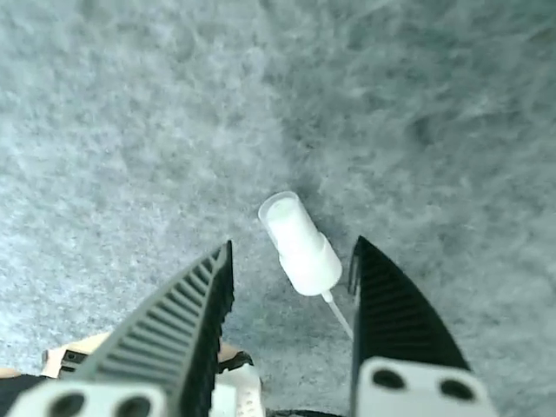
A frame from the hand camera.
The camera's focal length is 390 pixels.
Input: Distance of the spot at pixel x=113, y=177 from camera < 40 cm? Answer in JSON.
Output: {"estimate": true}
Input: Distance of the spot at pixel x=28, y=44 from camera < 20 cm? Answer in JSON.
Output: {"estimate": true}
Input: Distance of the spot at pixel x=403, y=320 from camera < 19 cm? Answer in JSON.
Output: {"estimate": true}
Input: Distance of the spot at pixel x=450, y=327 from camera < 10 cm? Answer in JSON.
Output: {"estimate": false}
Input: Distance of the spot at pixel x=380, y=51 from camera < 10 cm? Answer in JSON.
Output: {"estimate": false}
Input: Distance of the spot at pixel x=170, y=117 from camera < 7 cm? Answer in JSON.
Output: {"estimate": false}
